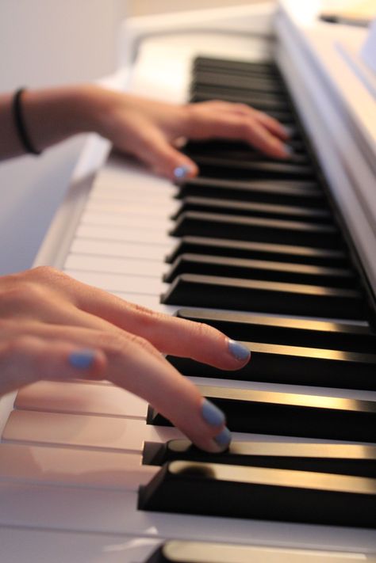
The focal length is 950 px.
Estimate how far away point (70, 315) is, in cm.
37.1
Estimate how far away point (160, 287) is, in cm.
46.0
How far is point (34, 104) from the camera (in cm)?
62.2
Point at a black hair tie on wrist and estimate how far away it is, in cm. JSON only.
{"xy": [21, 123], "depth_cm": 62.5}
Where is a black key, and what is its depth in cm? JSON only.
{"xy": [264, 296], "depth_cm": 44.8}
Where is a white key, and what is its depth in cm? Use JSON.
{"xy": [81, 400], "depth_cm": 38.7}
